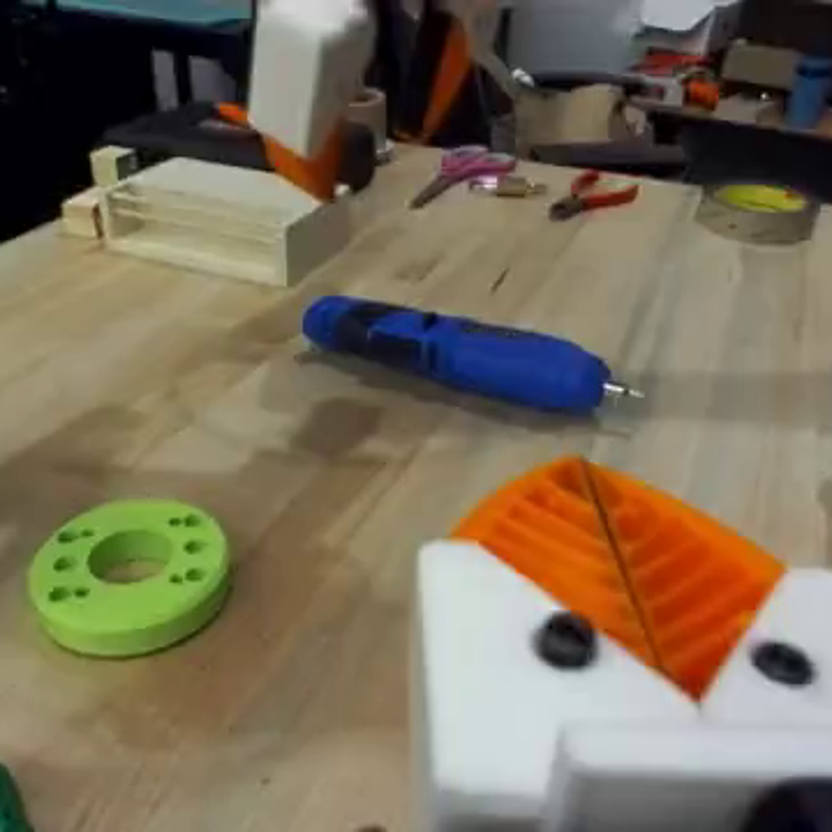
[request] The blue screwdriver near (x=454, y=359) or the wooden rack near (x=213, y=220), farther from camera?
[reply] The wooden rack
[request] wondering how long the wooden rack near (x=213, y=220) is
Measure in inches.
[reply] Approximately 8.5 in
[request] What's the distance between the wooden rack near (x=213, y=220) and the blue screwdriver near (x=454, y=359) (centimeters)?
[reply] Approximately 28.4 cm
